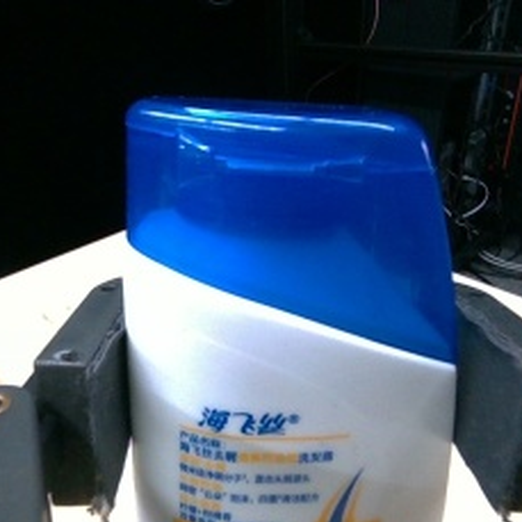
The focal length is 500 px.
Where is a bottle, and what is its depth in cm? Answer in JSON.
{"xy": [288, 302], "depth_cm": 7.1}
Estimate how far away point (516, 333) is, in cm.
7.5
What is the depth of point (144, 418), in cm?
8.1
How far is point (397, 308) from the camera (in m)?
0.073
